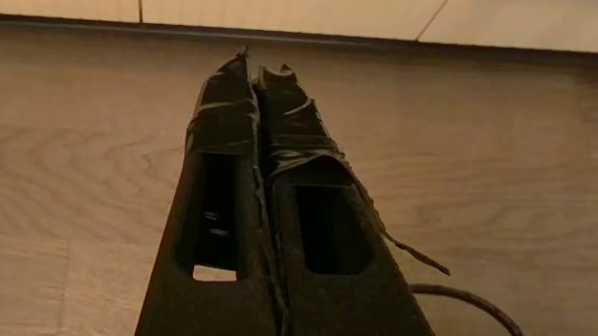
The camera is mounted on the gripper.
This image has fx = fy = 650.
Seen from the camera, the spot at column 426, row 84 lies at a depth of 86.5 centimeters.
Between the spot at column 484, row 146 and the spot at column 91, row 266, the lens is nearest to the spot at column 91, row 266.
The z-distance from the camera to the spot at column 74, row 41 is 79.2 centimeters.
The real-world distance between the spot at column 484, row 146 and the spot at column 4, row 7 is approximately 59.6 centimeters.
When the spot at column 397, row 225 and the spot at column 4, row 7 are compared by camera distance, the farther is the spot at column 397, row 225.
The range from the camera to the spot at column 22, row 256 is 69.7 centimeters.
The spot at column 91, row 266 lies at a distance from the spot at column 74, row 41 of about 29.2 centimeters.
